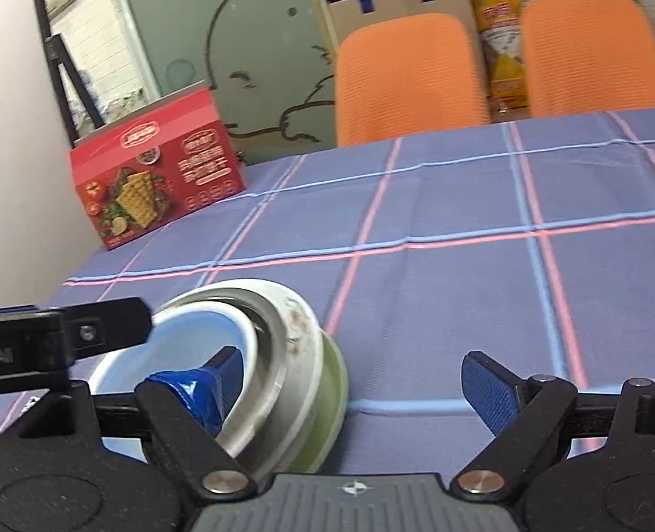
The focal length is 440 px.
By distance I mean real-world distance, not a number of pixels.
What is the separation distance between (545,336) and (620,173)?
23.3 centimetres

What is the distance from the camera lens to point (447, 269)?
0.319m

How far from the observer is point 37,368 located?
0.102 metres

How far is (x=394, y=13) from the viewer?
108.2 centimetres

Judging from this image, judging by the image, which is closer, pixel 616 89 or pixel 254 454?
pixel 254 454

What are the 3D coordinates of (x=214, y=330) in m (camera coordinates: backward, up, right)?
(-0.242, -0.036, -0.065)

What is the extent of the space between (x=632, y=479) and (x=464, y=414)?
173 millimetres

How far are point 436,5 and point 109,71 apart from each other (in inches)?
58.83

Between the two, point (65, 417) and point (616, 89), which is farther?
point (616, 89)

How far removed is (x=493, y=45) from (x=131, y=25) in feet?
4.794

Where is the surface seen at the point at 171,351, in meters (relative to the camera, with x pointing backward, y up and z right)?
(-0.251, -0.052, -0.095)

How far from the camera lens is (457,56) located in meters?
0.844

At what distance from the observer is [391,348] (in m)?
0.272

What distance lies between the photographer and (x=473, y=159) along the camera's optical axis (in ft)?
1.520

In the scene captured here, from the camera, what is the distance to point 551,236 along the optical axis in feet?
1.022

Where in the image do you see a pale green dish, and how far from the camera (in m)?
[332,394], 0.224 m

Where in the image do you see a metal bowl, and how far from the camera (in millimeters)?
(279, 365), 197 millimeters

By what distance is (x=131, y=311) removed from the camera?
152 millimetres

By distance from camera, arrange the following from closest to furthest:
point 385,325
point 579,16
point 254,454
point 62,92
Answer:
point 254,454
point 385,325
point 62,92
point 579,16
